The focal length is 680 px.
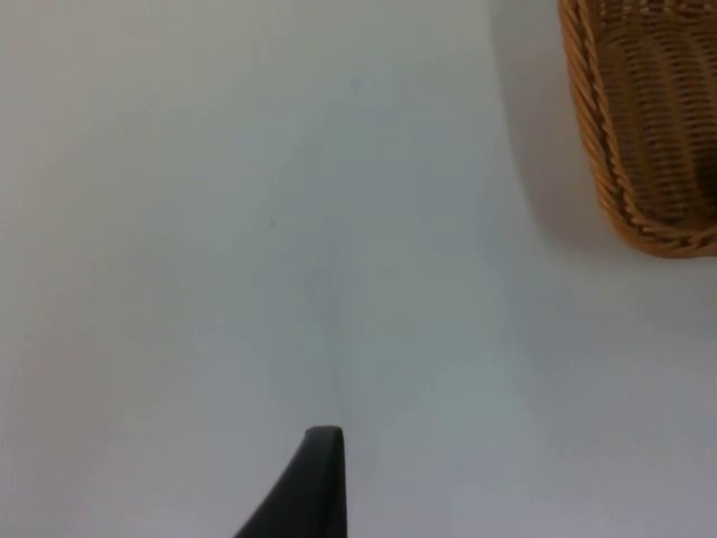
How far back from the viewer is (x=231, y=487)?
0.354 m

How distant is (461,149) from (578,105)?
78 millimetres

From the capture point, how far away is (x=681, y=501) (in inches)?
14.13

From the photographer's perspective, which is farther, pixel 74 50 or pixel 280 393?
pixel 74 50

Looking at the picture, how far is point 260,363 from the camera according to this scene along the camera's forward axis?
376 mm

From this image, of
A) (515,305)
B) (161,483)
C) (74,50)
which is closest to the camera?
(161,483)

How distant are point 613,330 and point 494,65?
0.606ft

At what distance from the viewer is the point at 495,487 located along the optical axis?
1.174ft

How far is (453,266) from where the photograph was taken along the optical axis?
398 mm

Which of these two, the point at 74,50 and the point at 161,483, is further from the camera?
the point at 74,50

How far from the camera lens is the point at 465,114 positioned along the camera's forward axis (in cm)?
43.3

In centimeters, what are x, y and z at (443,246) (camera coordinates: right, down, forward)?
(4.7, -2.1, 40.3)

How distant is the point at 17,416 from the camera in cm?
36.3

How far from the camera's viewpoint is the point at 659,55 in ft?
1.430

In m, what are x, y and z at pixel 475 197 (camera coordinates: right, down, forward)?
(0.068, -0.050, 0.414)

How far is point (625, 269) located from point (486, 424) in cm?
12.4

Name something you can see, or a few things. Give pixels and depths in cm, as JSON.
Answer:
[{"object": "basket", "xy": [645, 135], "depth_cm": 41.7}]

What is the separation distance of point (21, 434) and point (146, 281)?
100mm
